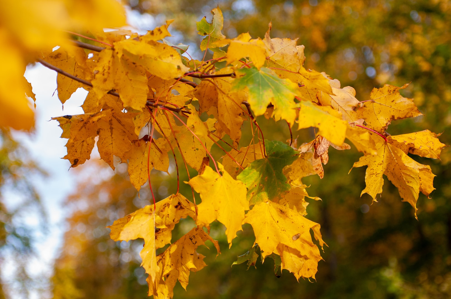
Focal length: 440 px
[request] Checking: how far is the maple leaf at (400, 168) from my camera right now? Measure in millimeters.
[reply] 654 mm
[request] Please report the distance between the lens and the green maple leaf at (268, 92). Measure in millimeters.
[reply] 516 mm
[request] Along the viewing direction, how far away is point (121, 118)? Measure in millimeters.
[reply] 657 mm
